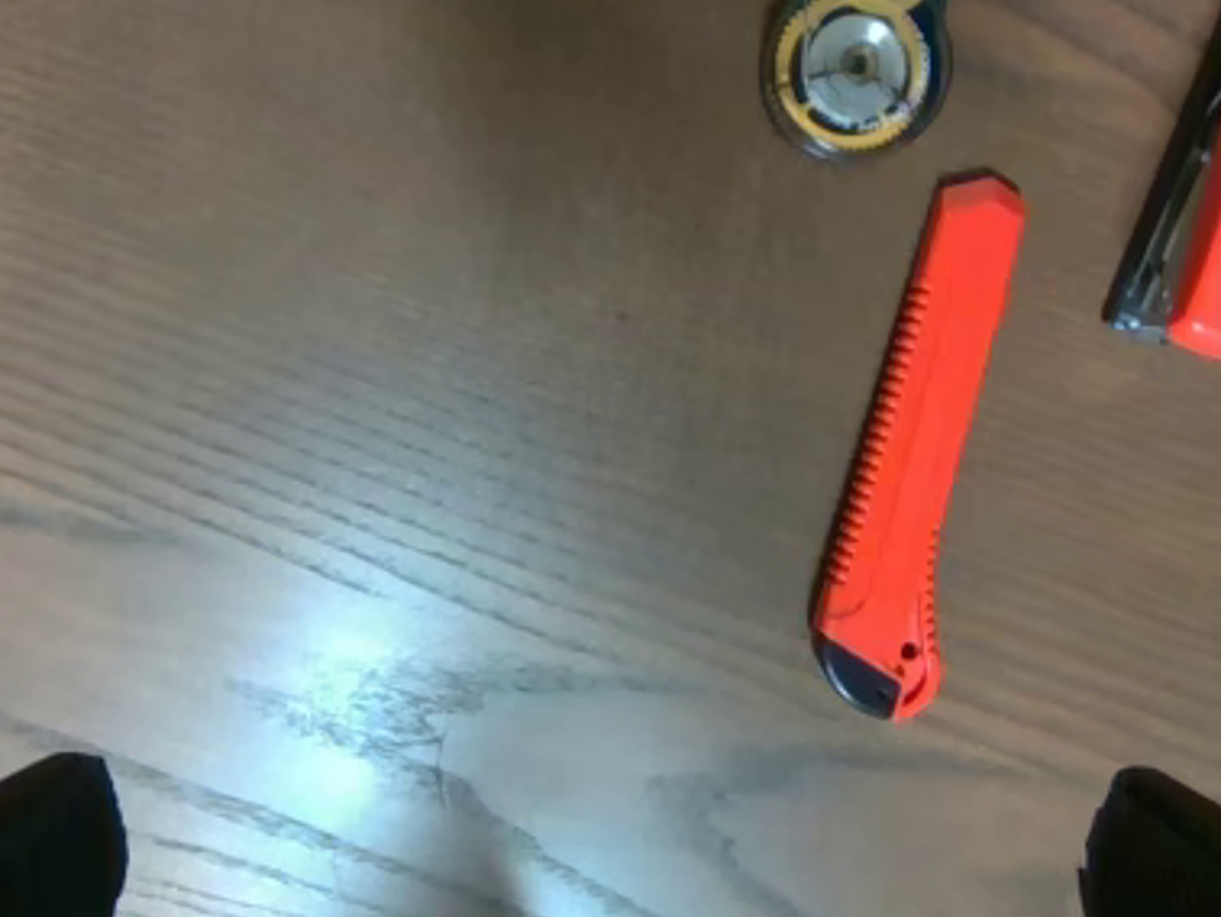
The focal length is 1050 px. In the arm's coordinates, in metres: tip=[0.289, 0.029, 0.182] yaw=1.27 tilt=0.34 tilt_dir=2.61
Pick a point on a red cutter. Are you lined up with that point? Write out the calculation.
Red cutter: pixel (873, 608)
Spot straight below the gripper: (535, 481)
Offset right in the picture ≈ 0.091 m
Offset up in the picture ≈ -0.033 m
Picture right, in the arm's axes = (cos(yaw), sin(yaw)) = (cos(1.27), sin(1.27)) = (0.296, 0.955)
Picture up, in the arm's axes = (-sin(yaw), cos(yaw)) = (-0.955, 0.296)
Move = offset right · picture right + offset up · picture up = 0.091 · (0.296, 0.955) + (-0.033) · (-0.955, 0.296) = (0.058, 0.077) m
Target = tip + move = (0.289, 0.029) + (0.058, 0.077) = (0.347, 0.106) m
Distance to move = √(0.058² + 0.077²) = 0.096 m
Lined up (within 0.02 m)? 0.096 ≥ 0.02, so no
